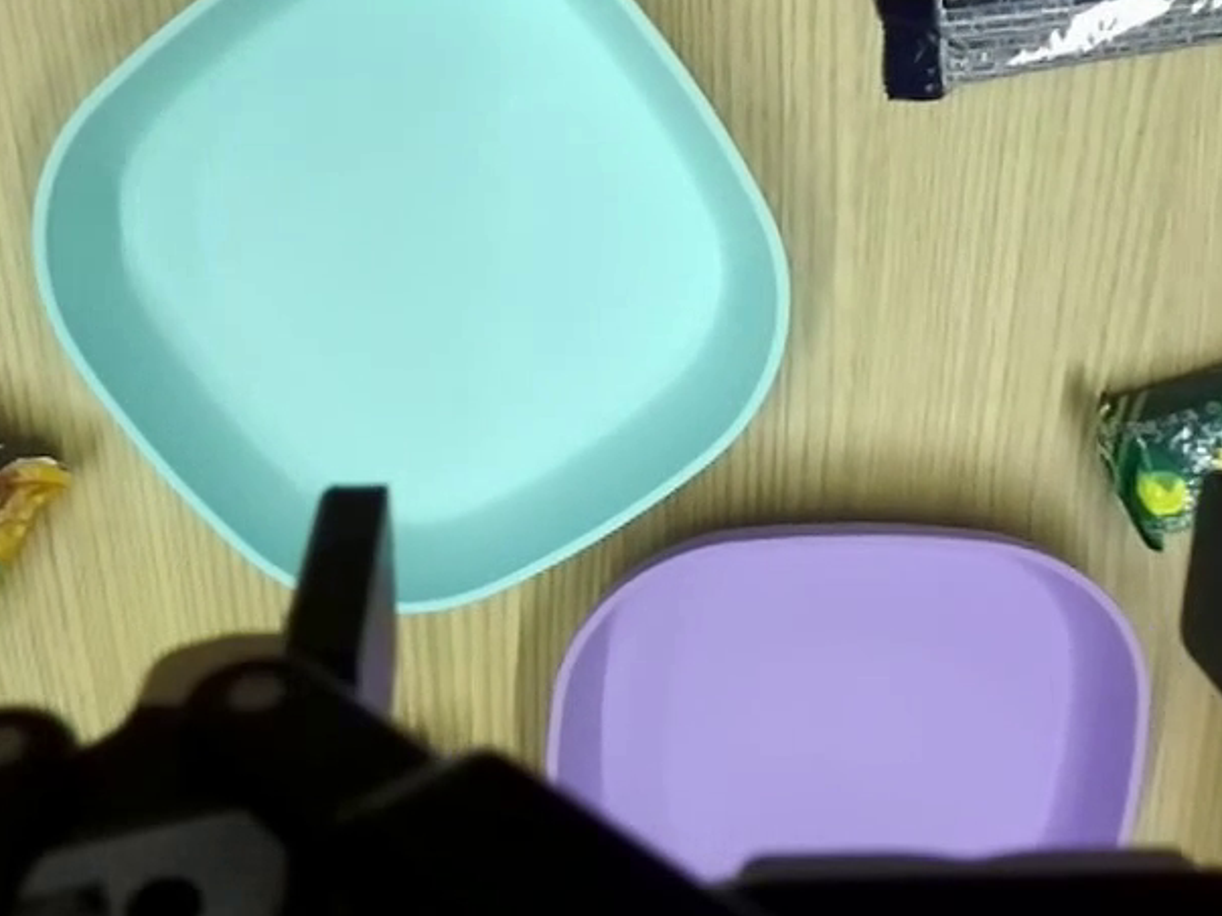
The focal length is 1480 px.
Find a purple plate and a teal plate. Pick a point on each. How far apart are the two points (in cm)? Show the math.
Purple plate: at (856, 688), depth ≈ 48.3 cm
Teal plate: at (414, 268), depth ≈ 43.4 cm
Gap across the image ≈ 19.4 cm
Depth gap = 48.3 - 43.4 = 4.9 cm
Distance = √(gap across the image² + depth gap²) = √(19.4² + 4.9²) = 20.0 cm
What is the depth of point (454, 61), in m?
0.41
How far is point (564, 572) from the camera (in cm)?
47.2
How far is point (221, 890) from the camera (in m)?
0.11
